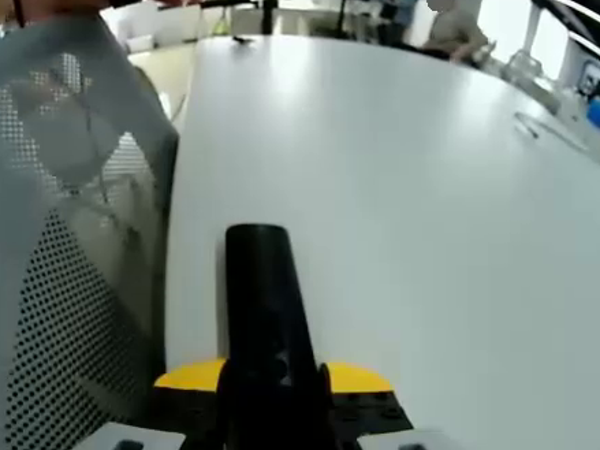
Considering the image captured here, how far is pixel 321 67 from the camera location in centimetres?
43.8

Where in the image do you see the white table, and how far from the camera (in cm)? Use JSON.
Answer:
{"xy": [433, 212], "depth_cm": 21.0}

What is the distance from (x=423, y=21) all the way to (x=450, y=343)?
2692 mm

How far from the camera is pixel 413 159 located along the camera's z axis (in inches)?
10.27

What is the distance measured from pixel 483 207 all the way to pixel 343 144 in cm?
14.4

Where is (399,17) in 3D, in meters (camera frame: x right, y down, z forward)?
(0.860, -1.666, 1.810)

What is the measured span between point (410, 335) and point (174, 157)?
0.753 feet

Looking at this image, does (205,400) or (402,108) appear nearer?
(205,400)

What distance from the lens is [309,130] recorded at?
0.272 m

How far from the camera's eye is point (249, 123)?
26.9cm

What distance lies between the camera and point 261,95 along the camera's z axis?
1.063 feet

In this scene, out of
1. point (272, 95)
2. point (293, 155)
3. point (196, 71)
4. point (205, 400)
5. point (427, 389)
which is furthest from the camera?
point (196, 71)

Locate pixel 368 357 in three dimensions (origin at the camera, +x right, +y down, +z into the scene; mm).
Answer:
(35, 65, 129)

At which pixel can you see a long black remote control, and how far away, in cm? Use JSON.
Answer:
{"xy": [272, 376], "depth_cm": 9.9}

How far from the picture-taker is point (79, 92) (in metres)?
0.141

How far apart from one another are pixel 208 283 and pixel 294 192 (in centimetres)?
9.2

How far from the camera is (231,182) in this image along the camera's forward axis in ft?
0.671

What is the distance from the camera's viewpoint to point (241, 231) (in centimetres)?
15.0

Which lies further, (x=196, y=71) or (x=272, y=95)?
(x=196, y=71)
